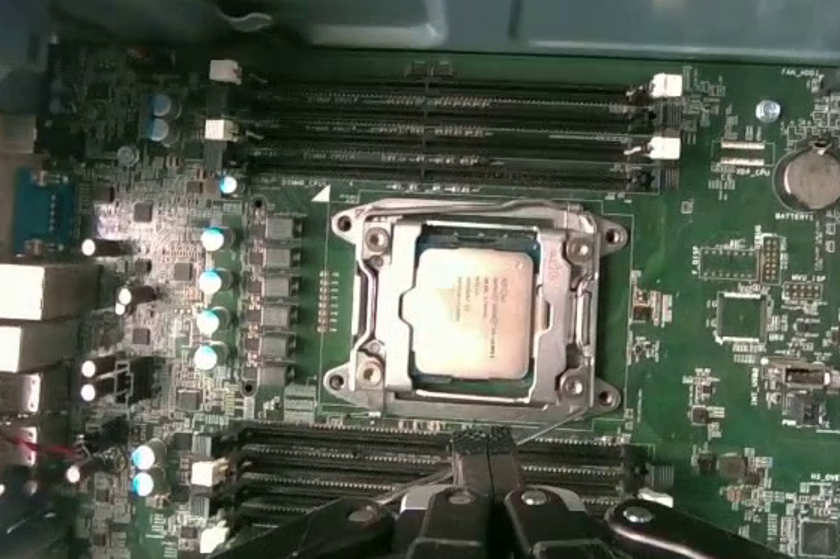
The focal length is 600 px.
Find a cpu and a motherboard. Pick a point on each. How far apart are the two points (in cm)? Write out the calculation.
Cpu: at (478, 311), depth ≈ 20.1 cm
Motherboard: at (753, 233), depth ≈ 20.6 cm
Difference across the image ≈ 9.9 cm
Depth difference = 20.6 − 20.1 = 0.5 cm
Straight-line distance = √(difference across the image² + depth difference²) = √(9.9² + 0.5²) = 9.9 cm
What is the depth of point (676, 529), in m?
0.104
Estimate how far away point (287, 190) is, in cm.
21.4
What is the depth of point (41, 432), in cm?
20.2
